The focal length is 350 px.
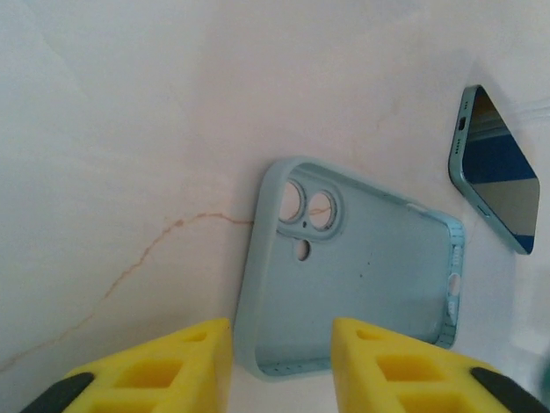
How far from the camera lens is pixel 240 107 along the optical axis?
0.367ft

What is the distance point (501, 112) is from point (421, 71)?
12.4 cm

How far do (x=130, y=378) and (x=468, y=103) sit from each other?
233mm

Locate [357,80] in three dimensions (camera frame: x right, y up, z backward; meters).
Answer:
(0.036, 0.055, -0.151)

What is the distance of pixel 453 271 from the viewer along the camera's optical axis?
212 mm

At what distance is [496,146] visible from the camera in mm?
238

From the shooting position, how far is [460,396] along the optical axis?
5.7 cm

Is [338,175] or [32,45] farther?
[338,175]

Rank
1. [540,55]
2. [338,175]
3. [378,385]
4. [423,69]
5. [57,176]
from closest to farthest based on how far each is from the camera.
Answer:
[378,385]
[57,176]
[338,175]
[423,69]
[540,55]

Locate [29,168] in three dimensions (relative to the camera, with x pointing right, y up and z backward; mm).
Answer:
(-55, 8, -76)

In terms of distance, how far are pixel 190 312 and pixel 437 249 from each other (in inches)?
6.04

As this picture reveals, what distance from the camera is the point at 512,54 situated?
28.4 centimetres

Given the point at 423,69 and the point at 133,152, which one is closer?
the point at 133,152

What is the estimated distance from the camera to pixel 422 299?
0.188 meters

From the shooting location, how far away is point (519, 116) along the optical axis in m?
0.296

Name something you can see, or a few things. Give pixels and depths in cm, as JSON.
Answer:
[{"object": "pale blue phone case", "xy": [354, 295], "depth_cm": 15.0}]

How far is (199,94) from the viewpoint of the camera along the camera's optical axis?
102mm

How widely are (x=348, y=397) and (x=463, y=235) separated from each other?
17.5 cm
